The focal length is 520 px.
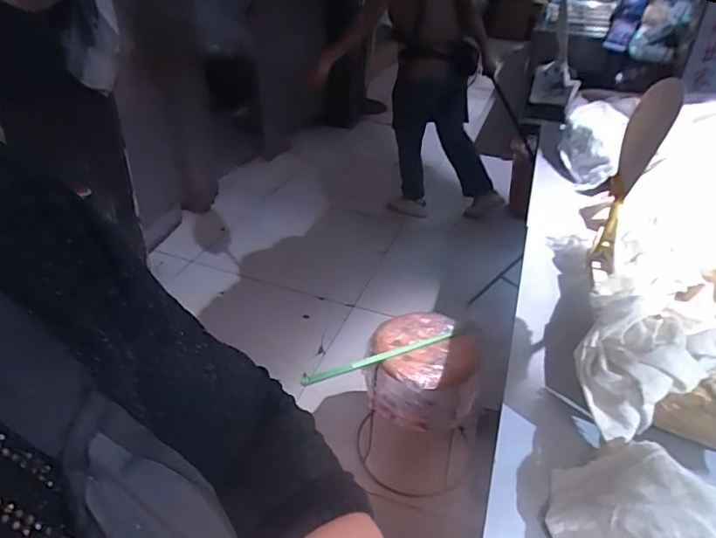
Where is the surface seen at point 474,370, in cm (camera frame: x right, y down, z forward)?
(31.2, 27.2, 139.0)

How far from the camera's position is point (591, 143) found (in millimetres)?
1253

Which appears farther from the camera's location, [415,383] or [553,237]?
[415,383]

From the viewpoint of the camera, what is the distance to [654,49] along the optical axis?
2.372 metres

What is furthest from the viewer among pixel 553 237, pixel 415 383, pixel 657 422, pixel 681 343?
pixel 415 383

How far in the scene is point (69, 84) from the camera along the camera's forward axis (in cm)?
149.5

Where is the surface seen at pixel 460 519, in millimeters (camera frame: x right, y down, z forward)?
(334, 815, 1692)

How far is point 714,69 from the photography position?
2.149 meters

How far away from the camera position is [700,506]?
1.644 ft

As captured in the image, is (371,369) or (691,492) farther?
(371,369)

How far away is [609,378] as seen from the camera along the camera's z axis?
1.967 ft

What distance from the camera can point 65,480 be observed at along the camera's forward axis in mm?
147

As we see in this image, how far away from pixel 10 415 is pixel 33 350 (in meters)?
0.020

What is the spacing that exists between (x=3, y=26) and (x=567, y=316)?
167.6cm

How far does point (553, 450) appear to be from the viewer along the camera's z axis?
679mm

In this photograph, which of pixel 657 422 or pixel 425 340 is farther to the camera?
pixel 425 340

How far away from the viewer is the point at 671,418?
0.626 m

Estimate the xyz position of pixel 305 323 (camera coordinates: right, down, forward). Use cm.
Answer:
(-24.7, 25.5, 242.6)

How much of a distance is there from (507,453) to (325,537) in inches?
18.12

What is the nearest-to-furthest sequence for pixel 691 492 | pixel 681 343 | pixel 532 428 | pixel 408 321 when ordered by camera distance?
pixel 691 492, pixel 681 343, pixel 532 428, pixel 408 321

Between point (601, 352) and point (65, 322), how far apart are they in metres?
0.597

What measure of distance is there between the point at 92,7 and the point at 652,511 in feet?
5.800

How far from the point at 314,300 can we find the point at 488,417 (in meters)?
1.143
